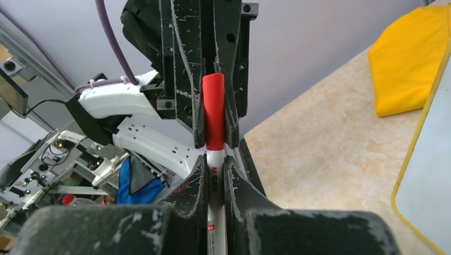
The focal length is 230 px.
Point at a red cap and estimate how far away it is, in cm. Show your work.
Position in the image: (213, 79)
Edge pixels: (213, 74), (214, 150)
Size in pixels = sqrt((214 - 213)^2 + (150 - 74)^2) = 76 px
True size: about 4.0 cm
Distance = focal length * true size / size in pixels = 230 * 4.0 / 76 = 12.1 cm
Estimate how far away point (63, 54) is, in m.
0.644
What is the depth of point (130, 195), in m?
0.861
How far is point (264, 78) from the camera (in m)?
0.754
